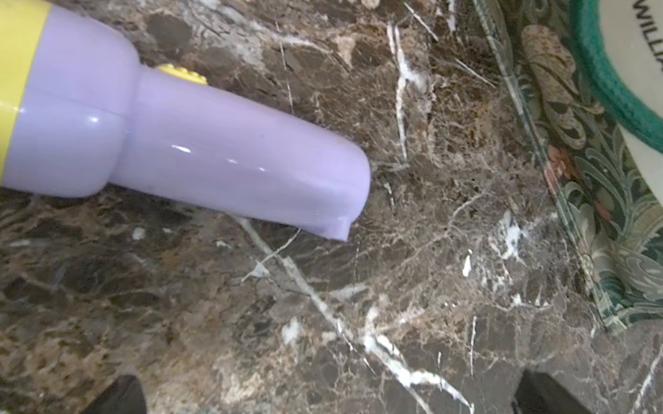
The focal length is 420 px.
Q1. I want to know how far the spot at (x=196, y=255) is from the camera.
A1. 15.1 centimetres.

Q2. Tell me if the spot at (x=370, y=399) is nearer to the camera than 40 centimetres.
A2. Yep.

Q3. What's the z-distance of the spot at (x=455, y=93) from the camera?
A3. 24.6 centimetres.

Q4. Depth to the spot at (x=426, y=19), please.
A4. 23.9 centimetres.

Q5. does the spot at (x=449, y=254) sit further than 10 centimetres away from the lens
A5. Yep.

